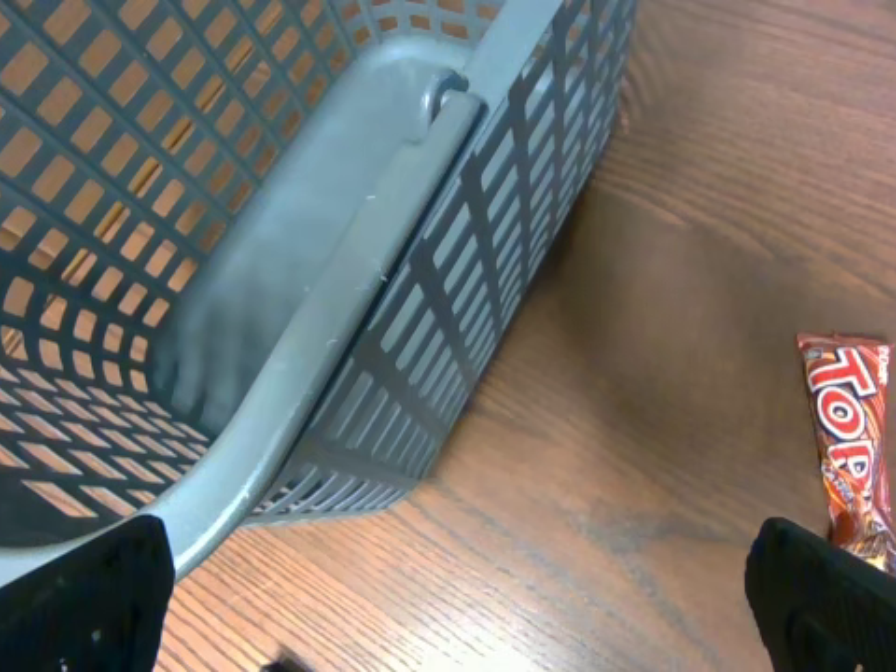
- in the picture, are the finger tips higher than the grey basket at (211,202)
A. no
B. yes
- A. no
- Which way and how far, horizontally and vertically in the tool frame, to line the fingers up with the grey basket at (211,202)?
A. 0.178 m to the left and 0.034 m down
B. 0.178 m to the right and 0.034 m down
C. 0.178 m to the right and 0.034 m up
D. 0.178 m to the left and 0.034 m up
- A. 0.178 m to the left and 0.034 m down
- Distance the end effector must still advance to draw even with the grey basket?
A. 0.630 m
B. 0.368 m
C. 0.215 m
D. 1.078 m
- B. 0.368 m
